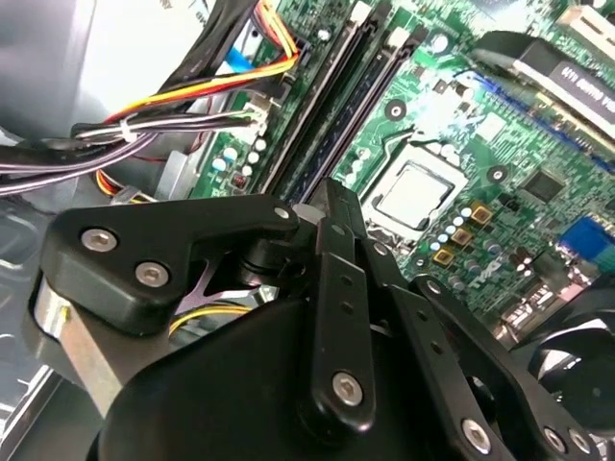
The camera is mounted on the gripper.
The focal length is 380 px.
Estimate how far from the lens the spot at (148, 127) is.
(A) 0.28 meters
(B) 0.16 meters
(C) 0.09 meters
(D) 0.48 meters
(B) 0.16 meters
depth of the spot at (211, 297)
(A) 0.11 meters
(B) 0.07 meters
(A) 0.11 meters
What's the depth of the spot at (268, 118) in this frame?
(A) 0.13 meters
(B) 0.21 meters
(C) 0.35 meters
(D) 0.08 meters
(B) 0.21 meters
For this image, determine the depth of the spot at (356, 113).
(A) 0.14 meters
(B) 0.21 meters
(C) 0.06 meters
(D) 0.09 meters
(B) 0.21 meters
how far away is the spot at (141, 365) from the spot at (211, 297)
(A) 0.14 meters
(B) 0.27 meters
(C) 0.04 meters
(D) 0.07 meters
(C) 0.04 meters
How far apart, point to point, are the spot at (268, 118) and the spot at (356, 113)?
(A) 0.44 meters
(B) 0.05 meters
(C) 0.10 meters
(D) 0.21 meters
(B) 0.05 meters
